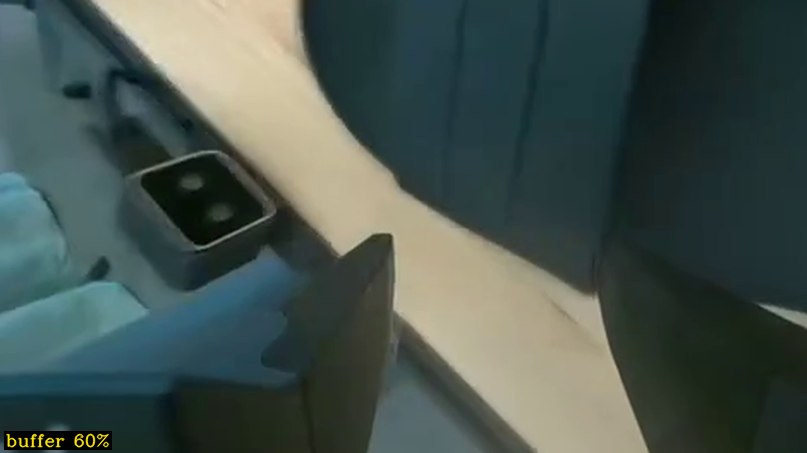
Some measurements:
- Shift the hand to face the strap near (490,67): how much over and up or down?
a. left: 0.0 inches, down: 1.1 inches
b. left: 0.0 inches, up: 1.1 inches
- b. left: 0.0 inches, up: 1.1 inches
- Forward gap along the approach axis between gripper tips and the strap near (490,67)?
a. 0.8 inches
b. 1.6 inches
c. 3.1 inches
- b. 1.6 inches
